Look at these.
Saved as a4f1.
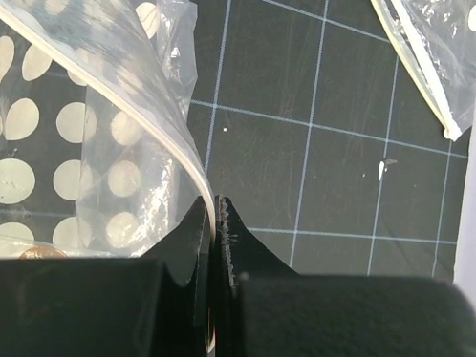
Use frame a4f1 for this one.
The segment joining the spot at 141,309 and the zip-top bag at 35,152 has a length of 28.1 cm.
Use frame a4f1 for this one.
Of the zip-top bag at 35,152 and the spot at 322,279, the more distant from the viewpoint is the zip-top bag at 35,152.
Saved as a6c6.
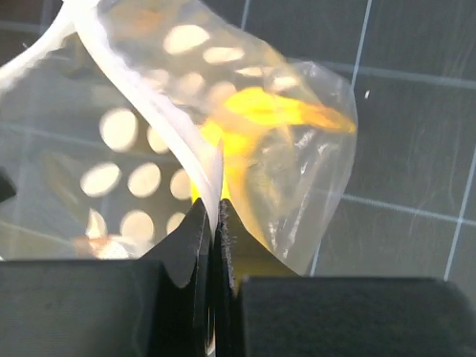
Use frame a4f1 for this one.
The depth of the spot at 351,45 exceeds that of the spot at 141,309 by 35.9 cm.
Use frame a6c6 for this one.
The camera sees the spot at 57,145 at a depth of 40.8 cm.
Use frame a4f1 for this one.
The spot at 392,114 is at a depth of 42.3 cm.
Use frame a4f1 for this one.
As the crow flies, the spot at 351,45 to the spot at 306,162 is 13.4 cm.
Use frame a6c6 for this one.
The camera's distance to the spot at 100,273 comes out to 3.4 cm.
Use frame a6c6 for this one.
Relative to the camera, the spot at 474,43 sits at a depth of 29.9 cm.
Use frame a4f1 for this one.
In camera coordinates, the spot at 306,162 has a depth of 38.1 cm.
